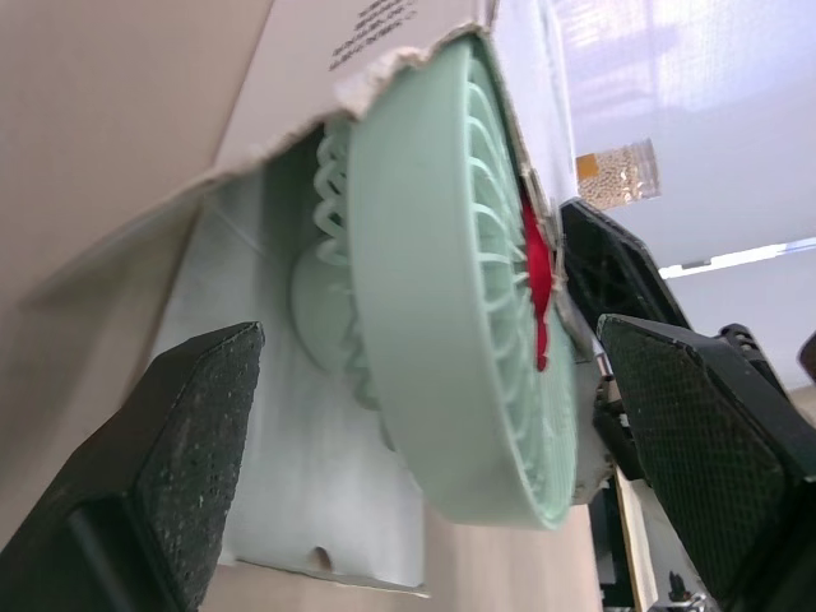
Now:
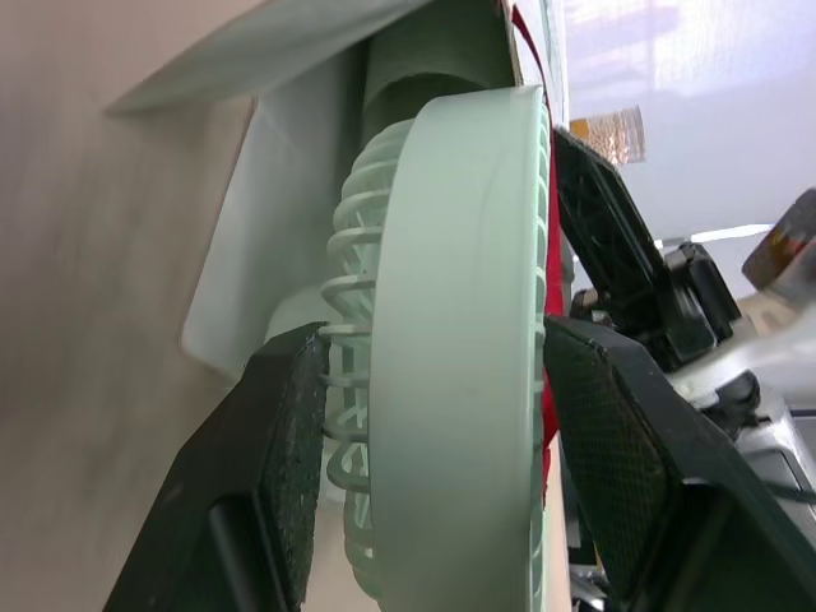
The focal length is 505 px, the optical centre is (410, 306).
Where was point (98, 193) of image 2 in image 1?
out of view
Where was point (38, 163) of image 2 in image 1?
out of view
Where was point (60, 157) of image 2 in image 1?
out of view
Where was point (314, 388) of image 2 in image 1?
on the gripper
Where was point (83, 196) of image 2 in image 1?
out of view
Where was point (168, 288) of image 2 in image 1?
hidden
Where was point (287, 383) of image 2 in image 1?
on the gripper
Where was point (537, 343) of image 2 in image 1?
on the gripper
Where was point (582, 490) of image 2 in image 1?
on the gripper
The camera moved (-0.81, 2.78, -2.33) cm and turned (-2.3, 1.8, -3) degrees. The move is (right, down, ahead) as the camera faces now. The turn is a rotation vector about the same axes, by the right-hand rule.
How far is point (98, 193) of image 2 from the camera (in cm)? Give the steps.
Match in image 1: out of view, so can't triangulate
Depth by eye ≈ 10.2 cm
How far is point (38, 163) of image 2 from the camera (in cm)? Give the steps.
Match in image 1: out of view, so can't triangulate
Depth by eye ≈ 9.2 cm
